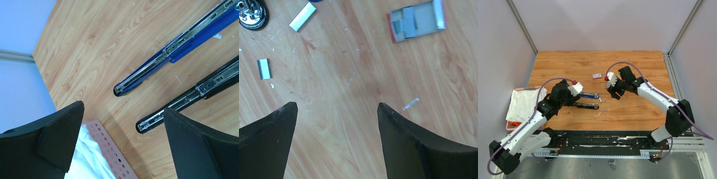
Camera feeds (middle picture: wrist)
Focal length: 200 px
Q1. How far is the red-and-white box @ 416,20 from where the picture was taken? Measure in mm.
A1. 243

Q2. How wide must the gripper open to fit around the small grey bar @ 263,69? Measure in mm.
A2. 16

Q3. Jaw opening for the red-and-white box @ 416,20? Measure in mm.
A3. 39

